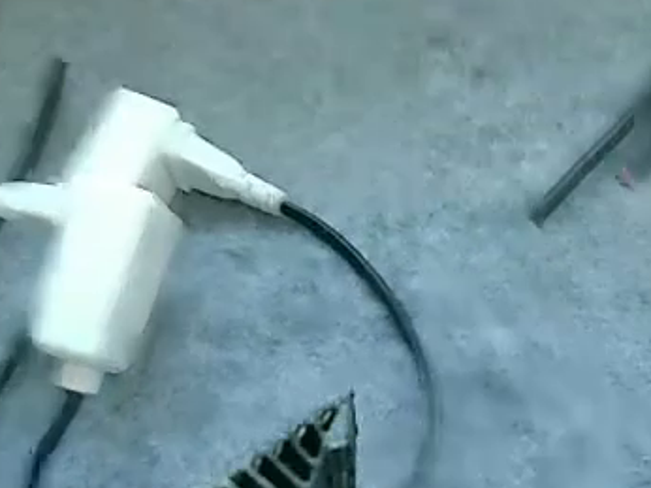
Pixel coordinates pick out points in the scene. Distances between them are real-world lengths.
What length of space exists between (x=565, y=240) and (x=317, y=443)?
0.459 ft

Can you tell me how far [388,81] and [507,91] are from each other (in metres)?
0.04

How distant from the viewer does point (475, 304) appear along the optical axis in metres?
0.23

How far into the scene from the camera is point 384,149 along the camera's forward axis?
27.4 centimetres

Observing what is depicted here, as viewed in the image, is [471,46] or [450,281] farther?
[471,46]

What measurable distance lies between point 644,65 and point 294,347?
0.14 meters

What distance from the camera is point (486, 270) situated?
24.0 cm

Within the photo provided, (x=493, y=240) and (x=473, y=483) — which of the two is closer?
(x=473, y=483)

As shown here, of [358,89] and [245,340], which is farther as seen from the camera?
[358,89]

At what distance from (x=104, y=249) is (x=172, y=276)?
46 mm

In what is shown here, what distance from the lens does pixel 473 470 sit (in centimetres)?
21.0

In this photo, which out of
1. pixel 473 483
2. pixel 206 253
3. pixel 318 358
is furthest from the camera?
pixel 206 253

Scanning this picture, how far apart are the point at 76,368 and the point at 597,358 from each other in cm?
13.6

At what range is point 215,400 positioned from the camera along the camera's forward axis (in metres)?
0.24

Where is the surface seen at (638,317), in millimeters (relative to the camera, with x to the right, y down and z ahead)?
(83, 19, 219)

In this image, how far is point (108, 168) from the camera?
26.4 centimetres

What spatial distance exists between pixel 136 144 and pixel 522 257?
0.402 feet

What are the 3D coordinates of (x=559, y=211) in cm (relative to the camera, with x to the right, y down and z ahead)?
(6.8, -0.9, 24.3)

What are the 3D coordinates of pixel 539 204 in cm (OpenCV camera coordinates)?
(6.3, -1.2, 24.6)

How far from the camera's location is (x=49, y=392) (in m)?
0.26

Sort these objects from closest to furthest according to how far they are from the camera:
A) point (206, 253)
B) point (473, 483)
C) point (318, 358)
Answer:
point (473, 483) < point (318, 358) < point (206, 253)

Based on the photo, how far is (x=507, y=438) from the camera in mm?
212

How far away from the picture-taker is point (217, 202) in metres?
0.28
